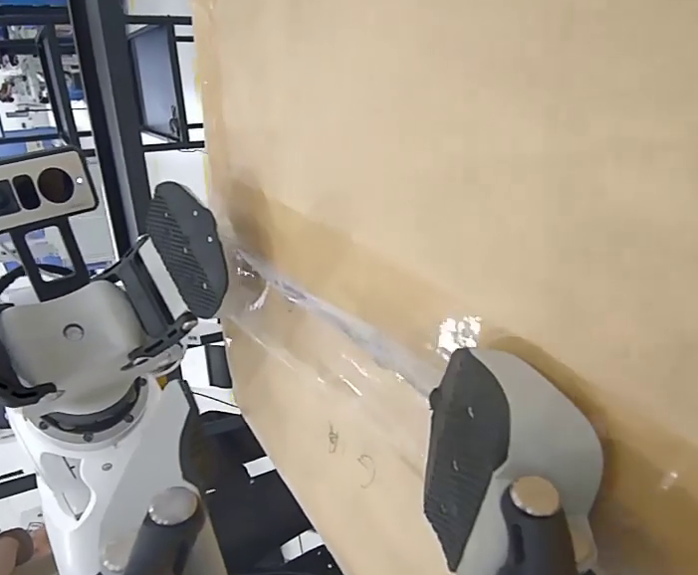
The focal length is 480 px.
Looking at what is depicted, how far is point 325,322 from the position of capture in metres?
0.184

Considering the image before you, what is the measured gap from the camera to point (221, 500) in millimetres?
831

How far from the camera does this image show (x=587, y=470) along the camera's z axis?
0.080m

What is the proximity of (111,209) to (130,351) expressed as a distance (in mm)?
688

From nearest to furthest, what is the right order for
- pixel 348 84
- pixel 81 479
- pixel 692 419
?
pixel 692 419
pixel 348 84
pixel 81 479

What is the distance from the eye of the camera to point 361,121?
0.134 metres

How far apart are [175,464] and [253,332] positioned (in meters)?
0.157

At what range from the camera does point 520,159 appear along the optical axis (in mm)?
92

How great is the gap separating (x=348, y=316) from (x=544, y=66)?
0.322 ft

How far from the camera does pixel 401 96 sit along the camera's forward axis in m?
0.117

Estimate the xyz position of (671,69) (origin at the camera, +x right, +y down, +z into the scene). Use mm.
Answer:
(48, -32, 73)

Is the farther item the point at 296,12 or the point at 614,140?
the point at 296,12

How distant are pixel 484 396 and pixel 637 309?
31mm

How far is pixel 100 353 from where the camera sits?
0.744 feet

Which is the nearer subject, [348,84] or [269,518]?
[348,84]

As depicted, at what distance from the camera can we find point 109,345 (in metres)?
0.228

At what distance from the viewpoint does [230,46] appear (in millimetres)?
200

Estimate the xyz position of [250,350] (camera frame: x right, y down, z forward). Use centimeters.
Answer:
(-5.5, 3.6, 25.9)

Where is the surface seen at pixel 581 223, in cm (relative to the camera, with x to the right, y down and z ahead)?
(4.2, -1.1, 9.0)

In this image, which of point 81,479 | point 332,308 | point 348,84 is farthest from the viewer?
point 81,479

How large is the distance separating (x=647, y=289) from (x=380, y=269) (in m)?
0.072

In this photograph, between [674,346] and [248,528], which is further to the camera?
[248,528]

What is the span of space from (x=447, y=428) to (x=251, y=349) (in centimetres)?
17.8
